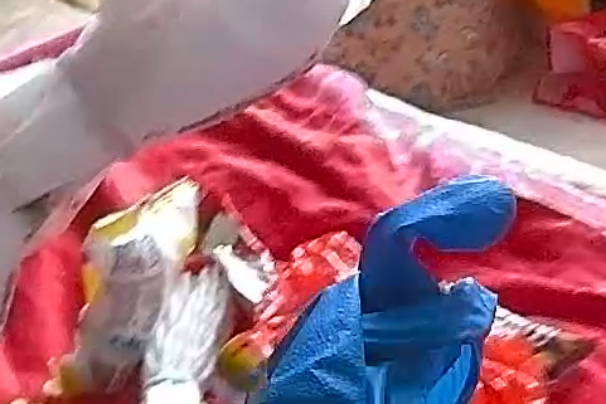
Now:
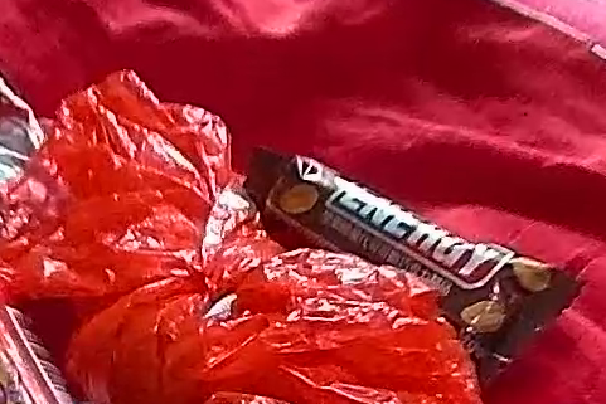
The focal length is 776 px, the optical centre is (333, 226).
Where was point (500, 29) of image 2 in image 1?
[549, 222]
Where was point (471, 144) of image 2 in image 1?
[533, 283]
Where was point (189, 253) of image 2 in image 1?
hidden
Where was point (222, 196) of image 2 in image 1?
hidden
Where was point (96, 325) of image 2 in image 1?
hidden
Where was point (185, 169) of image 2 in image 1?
hidden
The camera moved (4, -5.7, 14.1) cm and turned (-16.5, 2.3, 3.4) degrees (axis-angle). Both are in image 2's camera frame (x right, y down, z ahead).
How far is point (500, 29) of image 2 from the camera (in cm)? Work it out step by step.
Match in image 1: (549, 222)
Lens distortion: too large to triangulate
Depth ≈ 21.4 cm
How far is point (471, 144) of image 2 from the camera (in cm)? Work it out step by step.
Match in image 1: (533, 283)
Lens distortion: small
Corrected for the turn = (533, 283) rotated by (16.5, -2.3, -3.4) degrees = (500, 46)
Disparity in y = 46 − 144 = -98 px
Pixels from centre = 46 − 226 = -180 px
Depth = (focal length × move down − pixels from centre × move ahead) ÷ disparity = (776 × (-5.7) − (-180) × 14.1) ÷ (-98) = (-4423.2 − (-2538)) ÷ (-98) = -1885.2 ÷ (-98) = 19.2 cm
